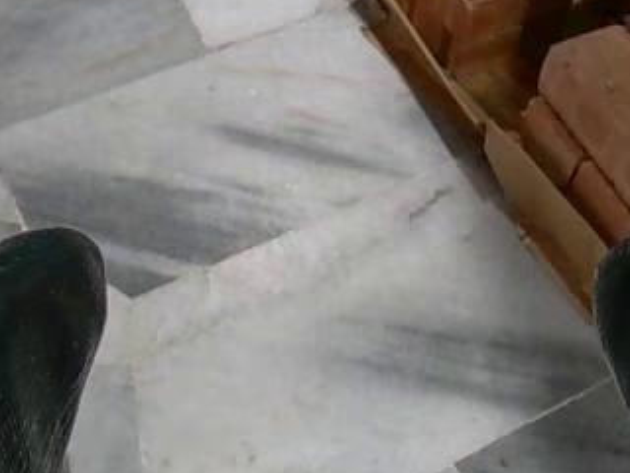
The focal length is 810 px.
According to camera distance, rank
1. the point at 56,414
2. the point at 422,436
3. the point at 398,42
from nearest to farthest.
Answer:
the point at 56,414, the point at 422,436, the point at 398,42

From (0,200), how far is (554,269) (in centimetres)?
62.7

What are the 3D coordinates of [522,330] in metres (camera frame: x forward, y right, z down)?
(0.833, 0.214, 0.097)

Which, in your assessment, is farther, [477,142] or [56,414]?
[477,142]

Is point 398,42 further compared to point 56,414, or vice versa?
point 398,42

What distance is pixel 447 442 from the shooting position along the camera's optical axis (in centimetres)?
77.2

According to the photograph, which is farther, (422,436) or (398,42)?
(398,42)

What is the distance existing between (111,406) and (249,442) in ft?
0.47

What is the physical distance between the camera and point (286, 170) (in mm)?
940

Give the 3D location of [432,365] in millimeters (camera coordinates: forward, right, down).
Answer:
(812, 117, 130)

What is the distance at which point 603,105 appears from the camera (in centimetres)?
77.0

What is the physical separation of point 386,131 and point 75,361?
895mm

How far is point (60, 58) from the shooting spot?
103.8 cm

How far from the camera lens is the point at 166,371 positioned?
0.81 meters

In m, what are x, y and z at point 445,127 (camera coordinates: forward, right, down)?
(0.973, 0.157, -0.132)

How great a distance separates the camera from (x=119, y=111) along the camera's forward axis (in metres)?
0.99

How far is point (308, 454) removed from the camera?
0.77 m

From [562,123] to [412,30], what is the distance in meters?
0.24

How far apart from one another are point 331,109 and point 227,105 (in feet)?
0.42

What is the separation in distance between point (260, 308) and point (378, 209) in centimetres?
17.8

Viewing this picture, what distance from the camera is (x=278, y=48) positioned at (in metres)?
1.04

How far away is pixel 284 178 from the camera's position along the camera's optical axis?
0.93m

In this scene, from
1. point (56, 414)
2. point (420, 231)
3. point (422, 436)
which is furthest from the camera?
point (420, 231)
